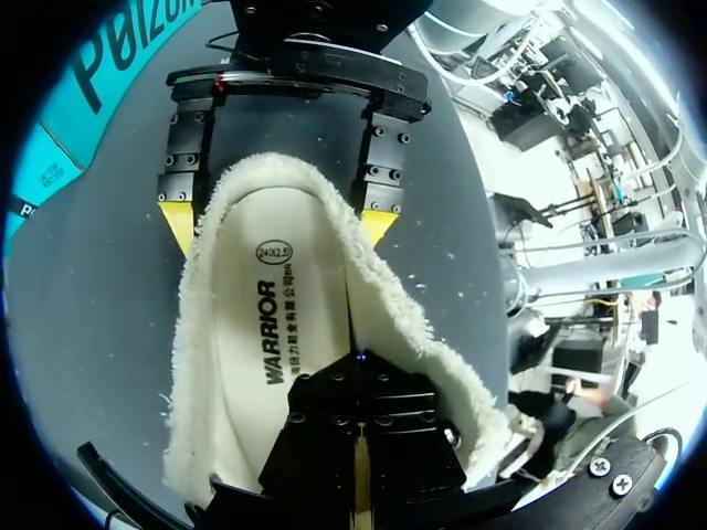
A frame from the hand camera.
What's the distance to the white printed insole at (282, 332) from the camera position?
1: 104 millimetres 2: 969 millimetres 3: 461 millimetres 4: 219 millimetres

1

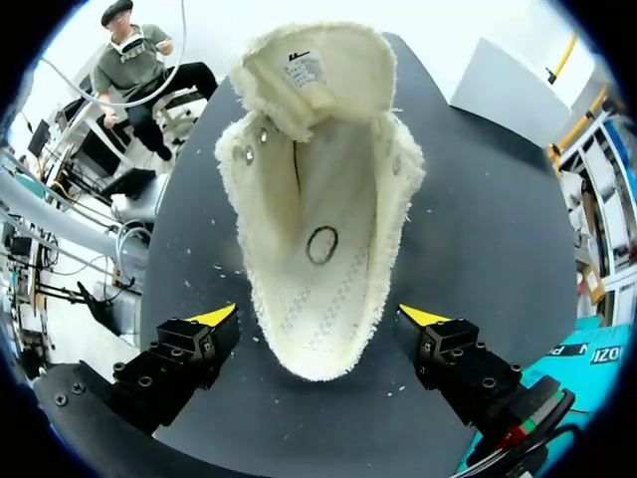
What's the distance to the shoe at (318, 190) from the camera position?
1: 116 millimetres 2: 178 millimetres

2

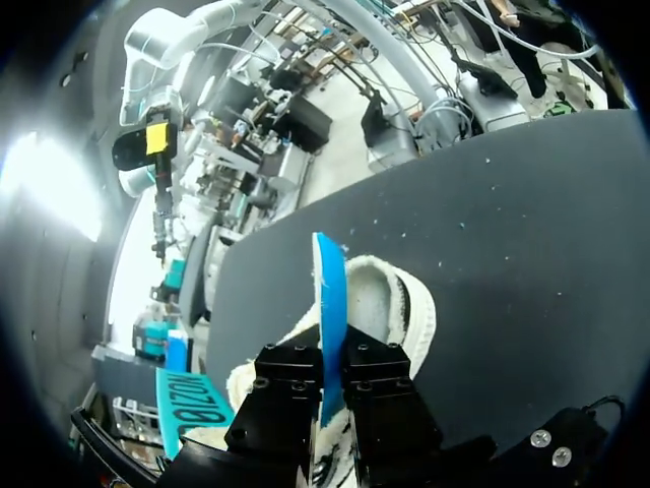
What's the distance to the spot at (402, 320) from the camera position?
1: 416 millimetres 2: 770 millimetres 3: 224 millimetres 4: 121 millimetres

4

